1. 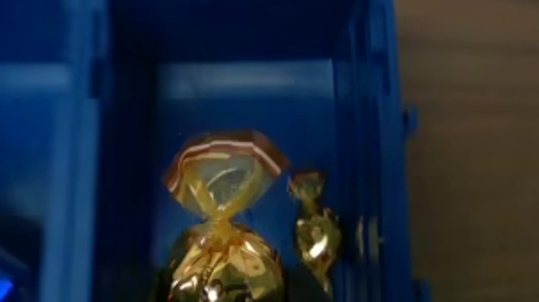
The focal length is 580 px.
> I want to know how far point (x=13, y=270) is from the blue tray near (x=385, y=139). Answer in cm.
13.0 centimetres
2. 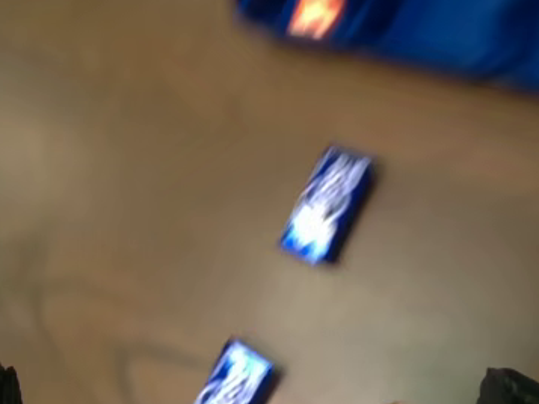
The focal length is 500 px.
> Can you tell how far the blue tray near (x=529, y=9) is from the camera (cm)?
31.5 centimetres
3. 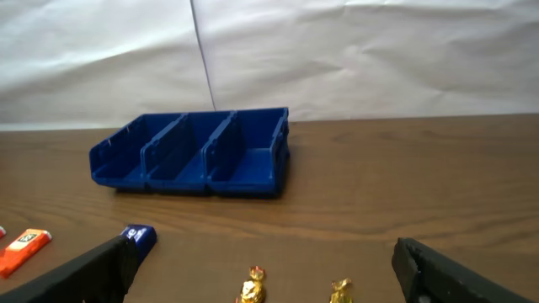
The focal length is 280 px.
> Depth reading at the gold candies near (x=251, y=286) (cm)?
26.2 centimetres
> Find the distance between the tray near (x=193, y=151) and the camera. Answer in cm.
53.2 centimetres
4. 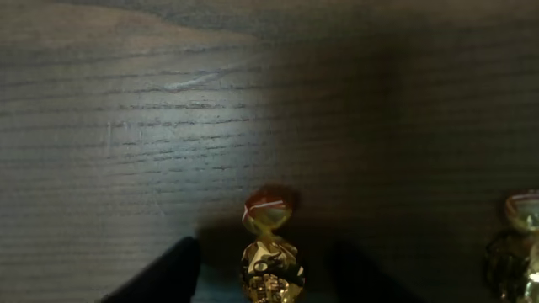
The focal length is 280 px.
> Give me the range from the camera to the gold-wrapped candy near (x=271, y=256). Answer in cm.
8.8 centimetres
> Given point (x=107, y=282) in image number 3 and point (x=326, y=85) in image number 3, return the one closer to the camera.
point (x=107, y=282) in image number 3
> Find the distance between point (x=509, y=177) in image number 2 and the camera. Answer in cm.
31.4 centimetres
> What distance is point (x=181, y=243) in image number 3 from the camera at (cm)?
34.1 centimetres
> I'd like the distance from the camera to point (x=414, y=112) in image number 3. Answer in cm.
54.9 centimetres
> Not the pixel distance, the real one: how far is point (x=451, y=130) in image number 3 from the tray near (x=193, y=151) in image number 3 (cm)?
47.7 centimetres
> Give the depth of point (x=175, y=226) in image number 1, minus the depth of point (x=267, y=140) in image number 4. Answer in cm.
15.7 centimetres
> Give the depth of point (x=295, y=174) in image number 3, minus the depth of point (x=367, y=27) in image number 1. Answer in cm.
24.8 centimetres
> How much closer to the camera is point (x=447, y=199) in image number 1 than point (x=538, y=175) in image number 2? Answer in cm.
4.7 centimetres
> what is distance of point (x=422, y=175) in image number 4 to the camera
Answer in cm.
9.3 centimetres
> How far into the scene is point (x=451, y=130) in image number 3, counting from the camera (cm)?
49.5 centimetres
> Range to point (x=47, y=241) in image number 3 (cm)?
37.0 centimetres
